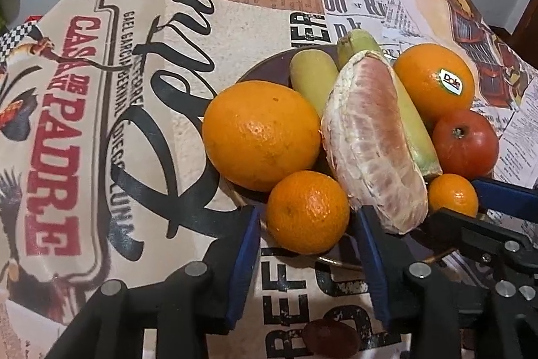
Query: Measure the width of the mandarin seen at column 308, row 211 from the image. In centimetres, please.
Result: 3.7 cm
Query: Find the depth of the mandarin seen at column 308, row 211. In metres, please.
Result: 0.118 m
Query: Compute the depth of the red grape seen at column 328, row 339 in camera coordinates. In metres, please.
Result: 0.114 m
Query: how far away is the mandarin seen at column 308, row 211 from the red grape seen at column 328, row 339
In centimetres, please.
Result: 6.5 cm
